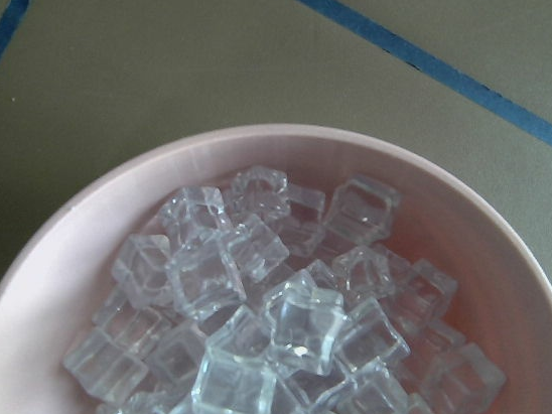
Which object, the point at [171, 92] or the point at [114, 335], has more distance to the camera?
The point at [171, 92] is more distant.

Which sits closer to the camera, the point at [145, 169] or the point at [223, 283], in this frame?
It looks like the point at [145, 169] is nearer.

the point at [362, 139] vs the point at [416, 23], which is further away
The point at [416, 23] sits farther back.

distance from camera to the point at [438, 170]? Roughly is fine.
Close to 6 in.

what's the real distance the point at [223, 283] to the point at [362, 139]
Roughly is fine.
That's roughly 3 in.

